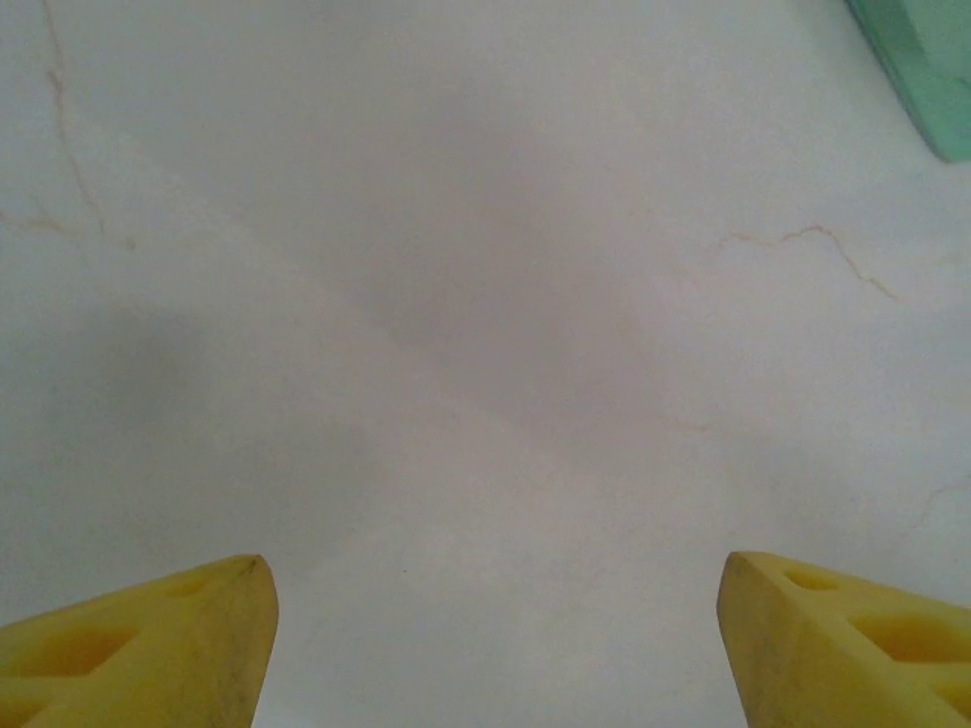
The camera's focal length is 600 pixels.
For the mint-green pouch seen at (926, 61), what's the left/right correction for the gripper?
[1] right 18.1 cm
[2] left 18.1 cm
1
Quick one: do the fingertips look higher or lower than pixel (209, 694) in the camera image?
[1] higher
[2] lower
1
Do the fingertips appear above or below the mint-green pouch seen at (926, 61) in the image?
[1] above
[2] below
2
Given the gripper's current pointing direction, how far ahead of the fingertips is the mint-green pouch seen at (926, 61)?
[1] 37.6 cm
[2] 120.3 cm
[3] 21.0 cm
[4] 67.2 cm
3
